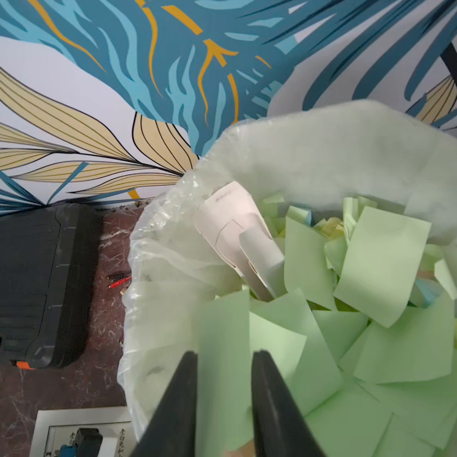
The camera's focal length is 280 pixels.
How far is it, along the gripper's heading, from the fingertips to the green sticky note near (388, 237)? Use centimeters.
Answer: 11.3 centimeters
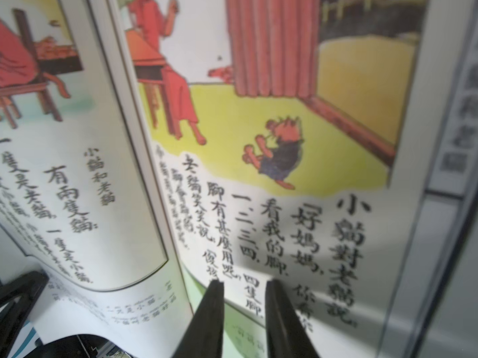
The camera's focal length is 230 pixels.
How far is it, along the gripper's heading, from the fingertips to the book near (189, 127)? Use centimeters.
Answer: 1.7 centimeters
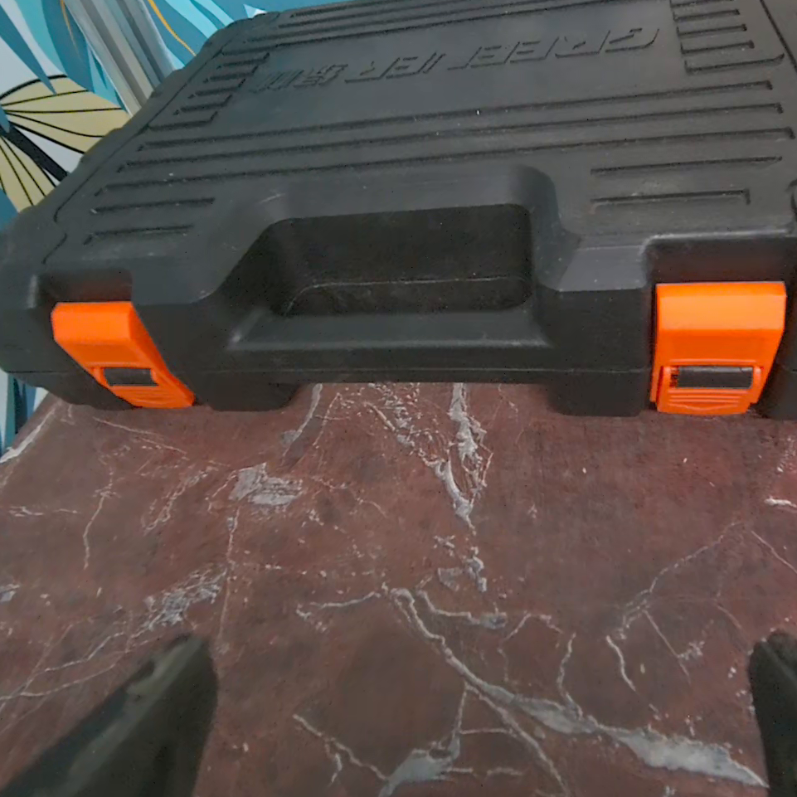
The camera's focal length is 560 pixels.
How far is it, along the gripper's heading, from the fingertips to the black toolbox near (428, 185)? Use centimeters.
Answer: 14.9 centimeters
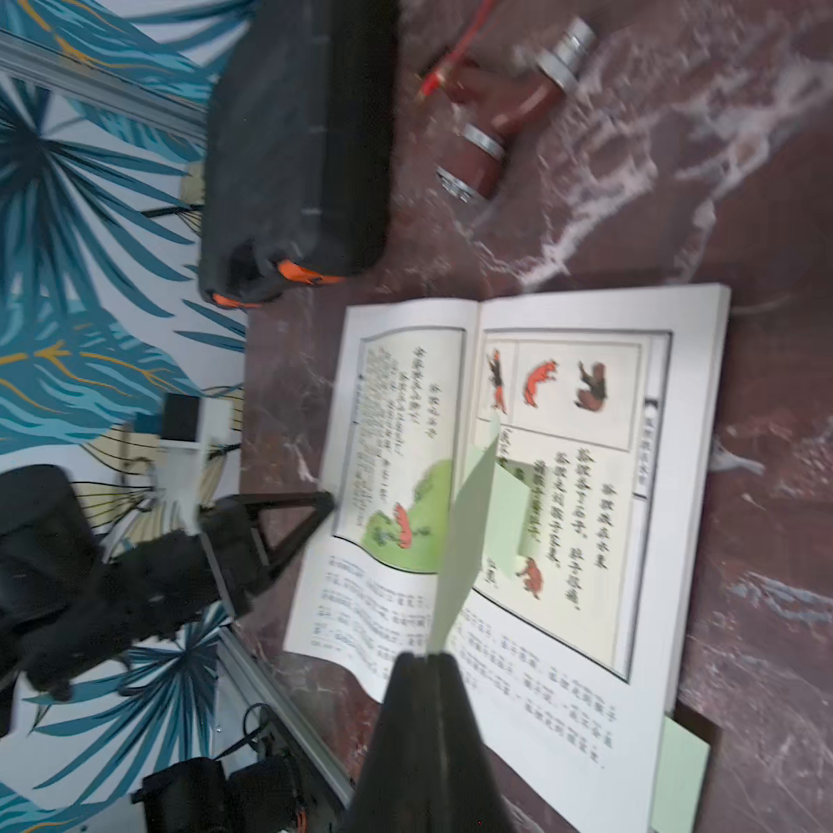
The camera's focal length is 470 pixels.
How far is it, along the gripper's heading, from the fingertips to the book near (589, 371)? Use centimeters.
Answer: 17.8 centimeters
